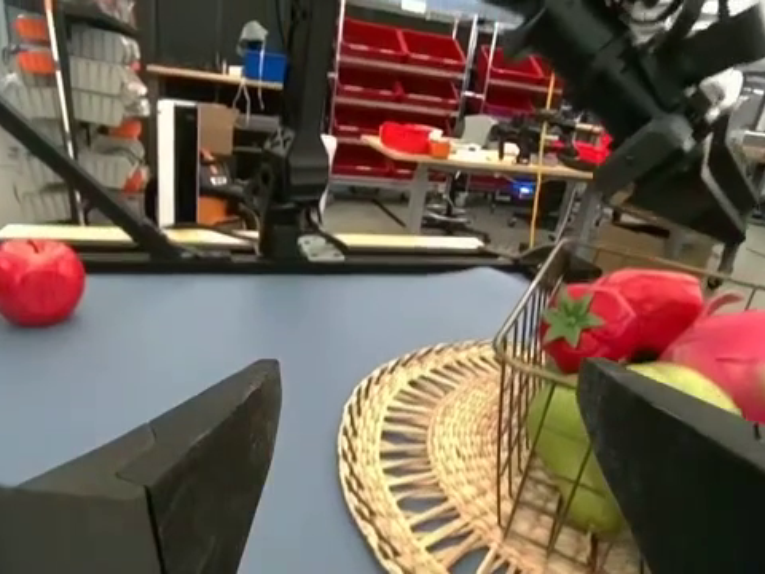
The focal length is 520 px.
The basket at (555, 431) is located 241mm from the end effector's fingertips.
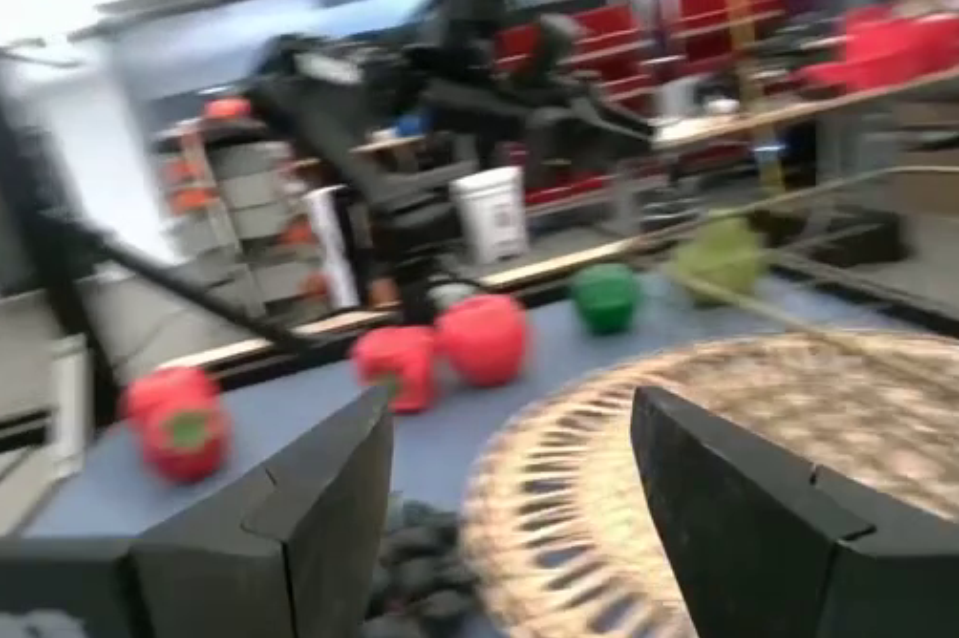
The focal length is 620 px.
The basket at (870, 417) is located 354mm from the end effector's fingertips.
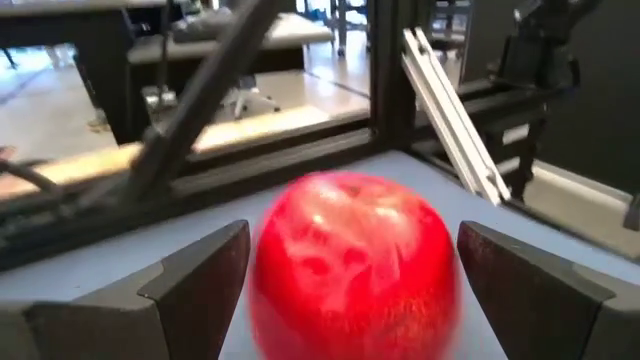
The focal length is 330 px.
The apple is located 20mm from the end effector's fingertips.
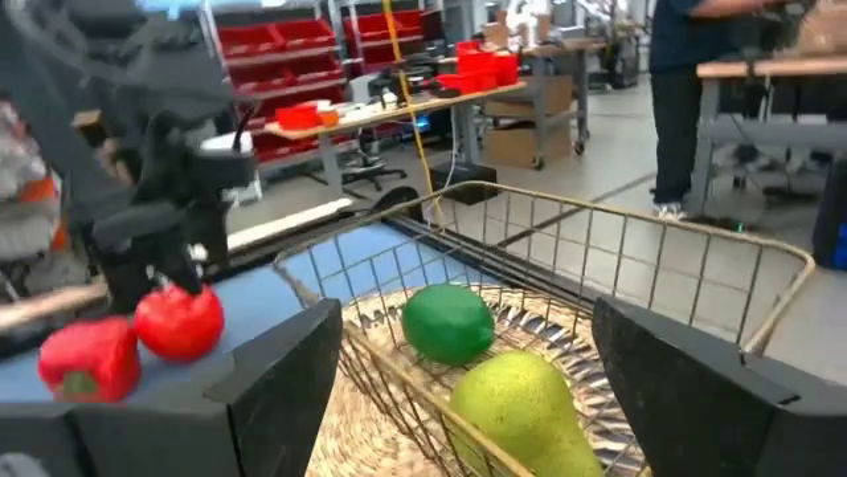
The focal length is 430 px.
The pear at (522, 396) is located 150mm from the end effector's fingertips.
